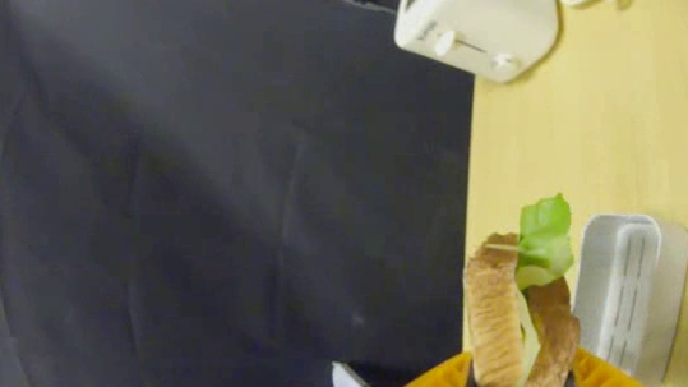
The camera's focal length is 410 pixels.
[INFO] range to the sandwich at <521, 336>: 11.4 centimetres
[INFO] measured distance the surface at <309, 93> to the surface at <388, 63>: 18.4 centimetres
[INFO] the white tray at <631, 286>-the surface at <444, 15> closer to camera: the white tray at <631, 286>
